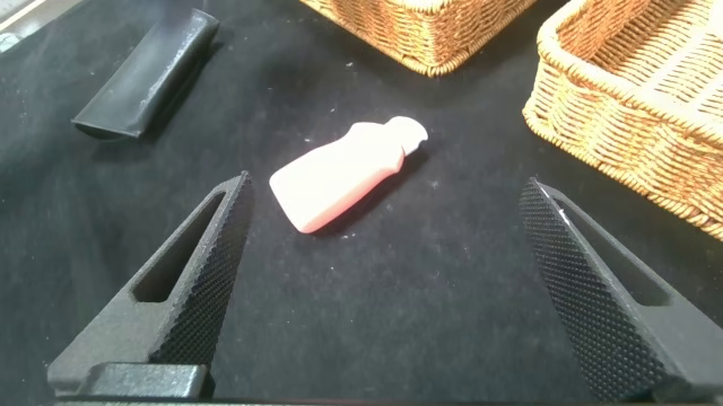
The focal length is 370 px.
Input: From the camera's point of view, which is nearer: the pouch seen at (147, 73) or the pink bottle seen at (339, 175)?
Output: The pink bottle is nearer the lens.
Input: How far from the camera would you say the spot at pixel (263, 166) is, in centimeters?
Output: It's 30.9 centimeters away.
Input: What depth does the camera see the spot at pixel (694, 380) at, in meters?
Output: I'd say 0.061 meters.
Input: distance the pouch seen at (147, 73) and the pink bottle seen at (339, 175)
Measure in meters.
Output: I get 0.252 meters.
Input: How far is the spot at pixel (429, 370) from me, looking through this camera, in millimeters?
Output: 207 millimeters.
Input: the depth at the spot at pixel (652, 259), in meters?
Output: 0.207 meters, roughly.
